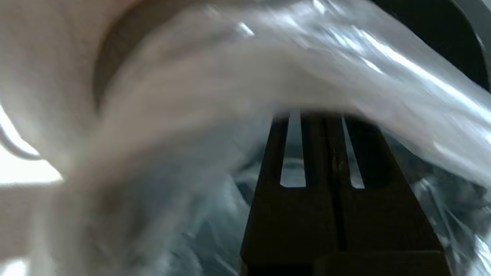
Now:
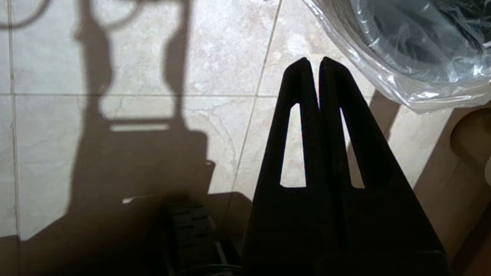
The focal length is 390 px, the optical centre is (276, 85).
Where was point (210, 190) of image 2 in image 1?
out of view
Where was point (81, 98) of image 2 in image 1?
out of view
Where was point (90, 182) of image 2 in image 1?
out of view
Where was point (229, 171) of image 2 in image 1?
out of view
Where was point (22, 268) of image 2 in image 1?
out of view
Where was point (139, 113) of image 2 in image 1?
out of view
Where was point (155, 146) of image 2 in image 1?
out of view
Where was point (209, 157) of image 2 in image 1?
out of view
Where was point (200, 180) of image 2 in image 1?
out of view
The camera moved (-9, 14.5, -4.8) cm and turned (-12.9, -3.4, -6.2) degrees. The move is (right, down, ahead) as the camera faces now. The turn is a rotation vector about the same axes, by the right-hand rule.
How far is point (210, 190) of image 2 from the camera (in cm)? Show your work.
Same point in image 1: out of view, so can't triangulate
Depth ≈ 64.7 cm
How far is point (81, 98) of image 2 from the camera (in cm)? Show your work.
Same point in image 1: out of view, so can't triangulate
Depth ≈ 48.3 cm
